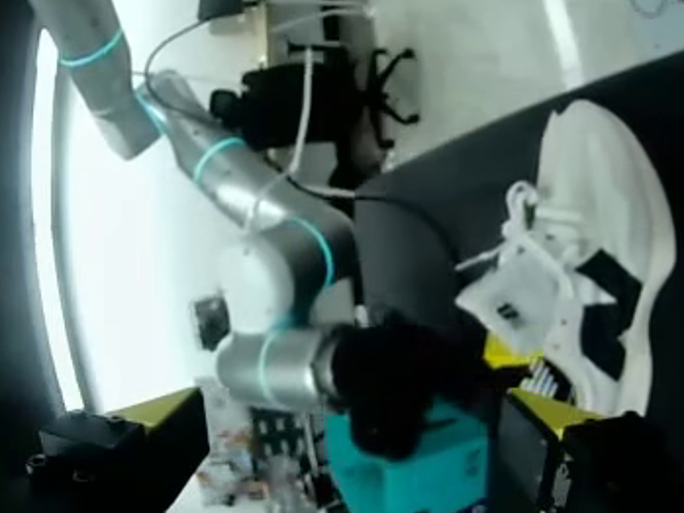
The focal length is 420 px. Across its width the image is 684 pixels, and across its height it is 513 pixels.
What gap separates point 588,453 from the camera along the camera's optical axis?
65 mm

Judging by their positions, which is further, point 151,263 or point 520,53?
point 151,263

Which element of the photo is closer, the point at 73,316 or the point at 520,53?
the point at 520,53

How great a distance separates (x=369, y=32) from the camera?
2.619 m

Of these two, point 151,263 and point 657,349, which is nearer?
point 657,349

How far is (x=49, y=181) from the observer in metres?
2.528

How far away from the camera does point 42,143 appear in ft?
7.825

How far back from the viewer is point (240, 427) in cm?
292.0

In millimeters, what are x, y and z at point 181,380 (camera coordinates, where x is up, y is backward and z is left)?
(-999, -3038, 1287)

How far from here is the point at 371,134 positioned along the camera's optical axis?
2759 millimetres

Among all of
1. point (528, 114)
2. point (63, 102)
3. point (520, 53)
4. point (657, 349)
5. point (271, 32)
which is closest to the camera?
point (657, 349)

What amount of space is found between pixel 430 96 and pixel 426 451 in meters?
1.897

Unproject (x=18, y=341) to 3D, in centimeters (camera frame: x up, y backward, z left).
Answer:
(-66.6, -239.0, 245.8)

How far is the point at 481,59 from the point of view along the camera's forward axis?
1.534m

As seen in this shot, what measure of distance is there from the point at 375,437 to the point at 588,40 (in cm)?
126.8

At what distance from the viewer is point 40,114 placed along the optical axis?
232.9 cm

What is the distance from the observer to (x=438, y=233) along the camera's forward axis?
0.599 meters

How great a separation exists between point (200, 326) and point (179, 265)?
1.837ft

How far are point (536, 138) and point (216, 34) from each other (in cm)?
336.9

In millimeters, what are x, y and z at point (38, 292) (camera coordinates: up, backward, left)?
(-269, -2305, 2109)

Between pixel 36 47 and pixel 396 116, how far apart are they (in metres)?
2.790

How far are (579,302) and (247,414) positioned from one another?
2.966 m

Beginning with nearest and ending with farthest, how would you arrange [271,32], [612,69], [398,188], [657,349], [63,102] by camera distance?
[657,349], [398,188], [612,69], [271,32], [63,102]
